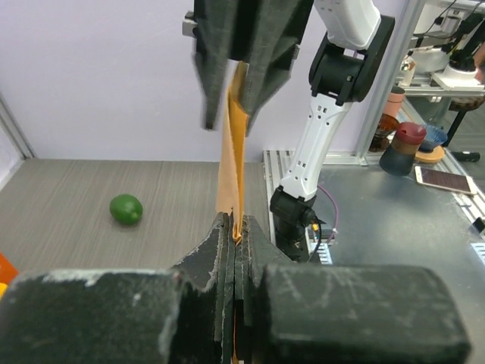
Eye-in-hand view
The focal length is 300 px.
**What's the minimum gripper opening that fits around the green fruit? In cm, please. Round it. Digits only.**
7

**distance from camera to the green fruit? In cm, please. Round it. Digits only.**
67

